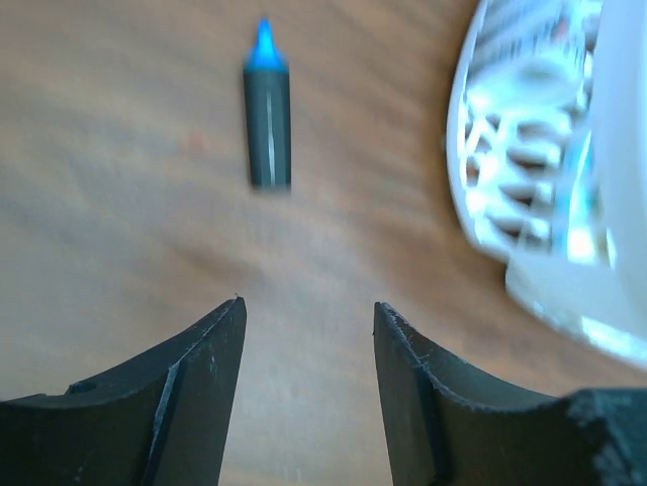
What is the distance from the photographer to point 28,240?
0.20m

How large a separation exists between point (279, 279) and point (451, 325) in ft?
0.46

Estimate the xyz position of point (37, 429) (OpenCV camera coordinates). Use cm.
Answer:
(-3.3, 2.1, 4.5)

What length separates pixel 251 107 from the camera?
22.6cm

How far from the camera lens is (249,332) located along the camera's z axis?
0.25 metres

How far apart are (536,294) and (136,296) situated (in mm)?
256

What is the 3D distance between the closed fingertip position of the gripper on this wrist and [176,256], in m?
0.12

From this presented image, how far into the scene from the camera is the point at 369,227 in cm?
27.1

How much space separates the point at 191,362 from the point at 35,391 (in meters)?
0.18

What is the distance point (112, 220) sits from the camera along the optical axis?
21.7 centimetres

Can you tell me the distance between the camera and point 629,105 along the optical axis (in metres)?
0.14

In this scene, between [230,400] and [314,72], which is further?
[314,72]

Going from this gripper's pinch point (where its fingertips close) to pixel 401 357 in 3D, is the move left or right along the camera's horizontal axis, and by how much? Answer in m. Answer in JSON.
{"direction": "right", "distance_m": 0.026}

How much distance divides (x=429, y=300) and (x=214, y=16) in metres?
0.23

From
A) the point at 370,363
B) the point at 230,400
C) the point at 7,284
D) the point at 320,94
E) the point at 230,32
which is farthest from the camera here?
the point at 370,363

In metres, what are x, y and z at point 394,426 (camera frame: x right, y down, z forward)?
(0.017, 0.046, 0.100)

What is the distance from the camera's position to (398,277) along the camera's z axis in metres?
0.28

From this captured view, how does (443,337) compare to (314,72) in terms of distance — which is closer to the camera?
(314,72)

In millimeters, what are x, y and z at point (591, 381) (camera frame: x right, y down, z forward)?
(241, 124, 358)

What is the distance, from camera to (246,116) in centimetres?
23.8

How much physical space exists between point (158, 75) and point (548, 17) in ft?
0.74

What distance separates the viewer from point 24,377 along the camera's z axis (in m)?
0.21

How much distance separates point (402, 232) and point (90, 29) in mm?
220

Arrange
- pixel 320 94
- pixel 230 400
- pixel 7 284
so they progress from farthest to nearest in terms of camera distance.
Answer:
pixel 320 94 > pixel 7 284 > pixel 230 400

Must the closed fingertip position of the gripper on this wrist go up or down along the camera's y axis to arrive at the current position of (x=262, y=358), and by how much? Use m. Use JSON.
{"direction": "down", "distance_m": 0.047}

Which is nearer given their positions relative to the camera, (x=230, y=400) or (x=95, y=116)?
(x=230, y=400)

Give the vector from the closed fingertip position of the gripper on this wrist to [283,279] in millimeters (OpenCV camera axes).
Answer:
(-21, -3, 104)
